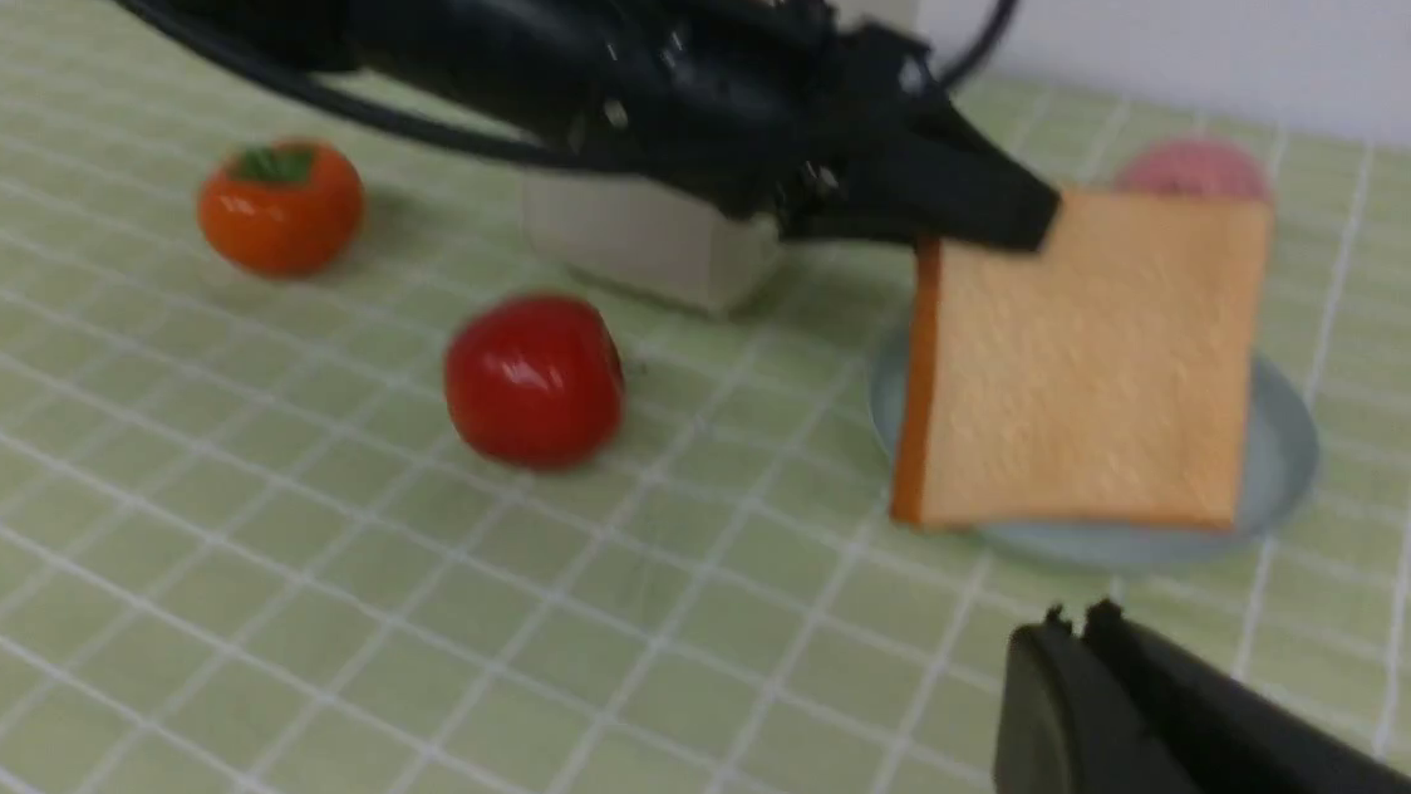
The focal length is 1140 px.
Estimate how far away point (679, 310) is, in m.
0.595
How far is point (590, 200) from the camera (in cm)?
55.2
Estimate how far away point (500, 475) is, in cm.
50.8
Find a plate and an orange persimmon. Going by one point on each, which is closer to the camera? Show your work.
Plate: pixel (1124, 548), depth ≈ 44.8 cm
Orange persimmon: pixel (281, 202), depth ≈ 59.4 cm
Comparison: 44.8 < 59.4
Answer: plate
